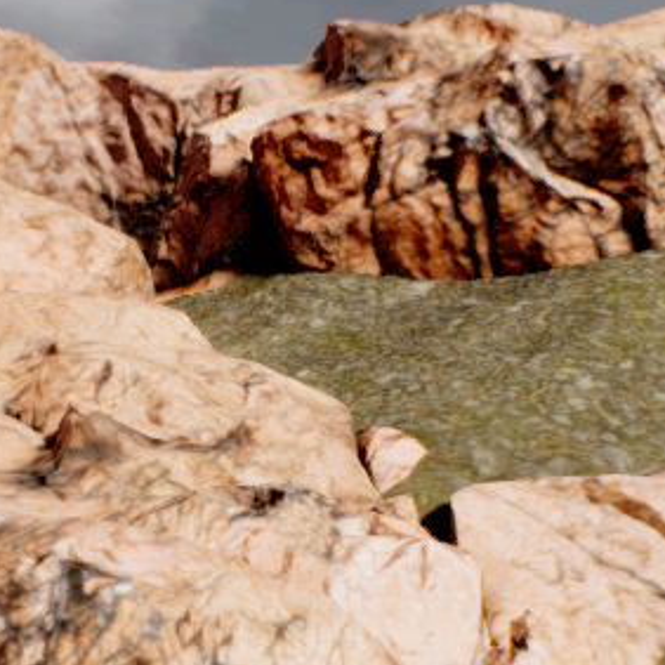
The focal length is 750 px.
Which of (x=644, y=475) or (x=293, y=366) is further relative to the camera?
(x=293, y=366)

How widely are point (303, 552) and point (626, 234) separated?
3720 cm

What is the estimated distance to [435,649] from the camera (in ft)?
60.2

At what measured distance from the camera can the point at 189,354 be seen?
3386cm

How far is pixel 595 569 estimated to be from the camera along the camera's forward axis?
2273 centimetres

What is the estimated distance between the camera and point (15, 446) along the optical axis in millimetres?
25260

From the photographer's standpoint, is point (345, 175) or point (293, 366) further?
point (345, 175)

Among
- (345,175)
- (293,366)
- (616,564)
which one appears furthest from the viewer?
(345,175)

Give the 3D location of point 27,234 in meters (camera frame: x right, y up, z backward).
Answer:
(-18.57, 5.85, -44.56)

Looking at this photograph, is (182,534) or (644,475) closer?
(182,534)

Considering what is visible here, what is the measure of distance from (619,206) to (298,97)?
33.3m

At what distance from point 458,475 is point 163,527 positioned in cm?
1259

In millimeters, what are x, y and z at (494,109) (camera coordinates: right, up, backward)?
(9722, 13611, -49856)

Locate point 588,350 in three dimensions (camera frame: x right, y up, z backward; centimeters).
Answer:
(1174, -100, -3690)

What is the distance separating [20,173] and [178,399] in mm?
59294

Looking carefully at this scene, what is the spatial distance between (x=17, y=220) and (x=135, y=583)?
3706cm

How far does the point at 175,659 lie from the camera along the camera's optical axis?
12009 millimetres

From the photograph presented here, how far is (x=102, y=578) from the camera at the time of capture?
513 inches

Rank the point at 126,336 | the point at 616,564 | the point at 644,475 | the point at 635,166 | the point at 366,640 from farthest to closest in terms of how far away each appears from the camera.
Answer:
1. the point at 635,166
2. the point at 126,336
3. the point at 644,475
4. the point at 616,564
5. the point at 366,640

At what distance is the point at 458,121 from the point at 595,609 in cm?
3604

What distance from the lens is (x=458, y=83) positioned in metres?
52.8

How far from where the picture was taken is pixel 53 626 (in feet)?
41.5

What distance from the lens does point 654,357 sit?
36.2m
